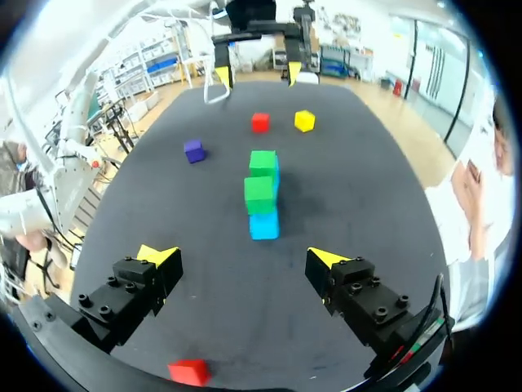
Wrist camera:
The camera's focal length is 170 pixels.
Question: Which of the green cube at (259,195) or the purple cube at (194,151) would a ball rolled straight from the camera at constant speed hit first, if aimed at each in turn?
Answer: the green cube

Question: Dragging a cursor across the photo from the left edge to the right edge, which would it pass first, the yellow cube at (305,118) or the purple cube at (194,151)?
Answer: the purple cube

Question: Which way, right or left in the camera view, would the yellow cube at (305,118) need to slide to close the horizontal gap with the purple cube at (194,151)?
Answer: left

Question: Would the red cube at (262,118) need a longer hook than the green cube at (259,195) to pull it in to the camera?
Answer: yes

